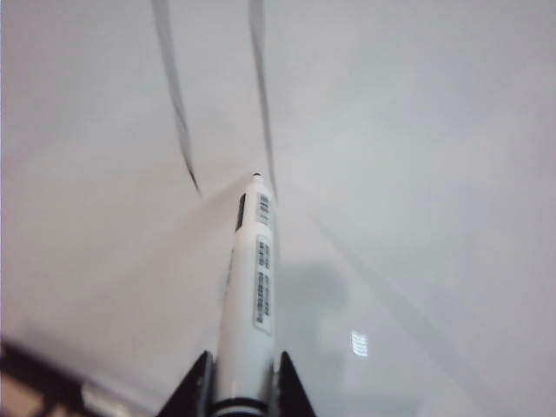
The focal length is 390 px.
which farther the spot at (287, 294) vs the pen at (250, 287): the spot at (287, 294)
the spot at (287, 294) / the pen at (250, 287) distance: 16 cm
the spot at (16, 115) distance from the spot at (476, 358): 35 cm
